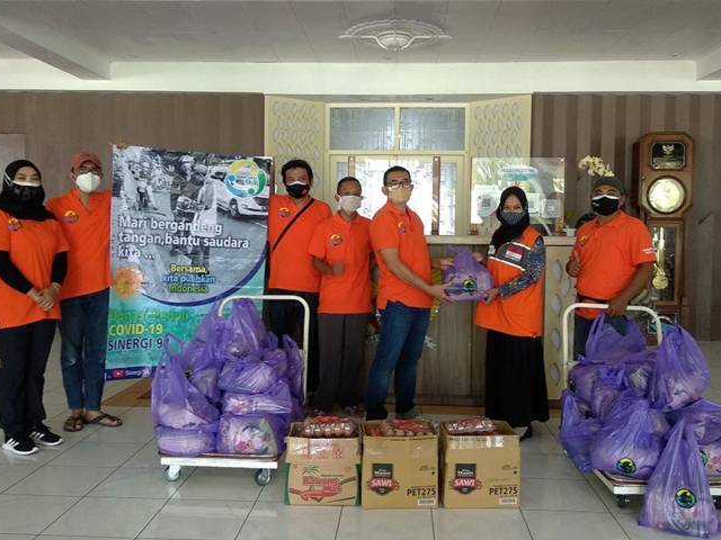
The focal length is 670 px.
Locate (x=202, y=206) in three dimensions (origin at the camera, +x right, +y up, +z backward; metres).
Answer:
(-0.91, 0.37, -3.85)

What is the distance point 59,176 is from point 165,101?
62.0 inches

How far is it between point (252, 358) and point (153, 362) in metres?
0.98

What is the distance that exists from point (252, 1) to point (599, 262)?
3735 millimetres

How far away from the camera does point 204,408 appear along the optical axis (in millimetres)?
2957

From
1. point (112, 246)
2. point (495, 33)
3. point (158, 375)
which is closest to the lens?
point (158, 375)

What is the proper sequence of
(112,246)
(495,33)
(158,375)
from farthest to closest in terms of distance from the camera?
(495,33) > (112,246) > (158,375)

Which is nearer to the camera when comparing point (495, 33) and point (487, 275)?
point (487, 275)

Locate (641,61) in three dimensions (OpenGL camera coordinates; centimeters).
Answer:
(316, 235, -756)

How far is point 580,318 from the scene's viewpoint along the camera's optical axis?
11.8 feet

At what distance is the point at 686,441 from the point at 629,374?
47cm

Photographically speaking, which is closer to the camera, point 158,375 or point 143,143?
point 158,375

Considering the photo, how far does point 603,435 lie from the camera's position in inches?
110

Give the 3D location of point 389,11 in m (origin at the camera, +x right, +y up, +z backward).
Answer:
(0.26, 2.31, -6.01)

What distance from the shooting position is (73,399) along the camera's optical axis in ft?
12.6

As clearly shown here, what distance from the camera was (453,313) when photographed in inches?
168

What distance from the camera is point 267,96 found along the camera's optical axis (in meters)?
7.76

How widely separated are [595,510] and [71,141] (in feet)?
23.9

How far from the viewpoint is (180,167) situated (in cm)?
383

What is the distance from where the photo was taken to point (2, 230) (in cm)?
321

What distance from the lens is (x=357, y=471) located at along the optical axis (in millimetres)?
2797

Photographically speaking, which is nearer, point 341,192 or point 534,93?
point 341,192

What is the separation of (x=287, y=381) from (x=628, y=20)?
4.85 m
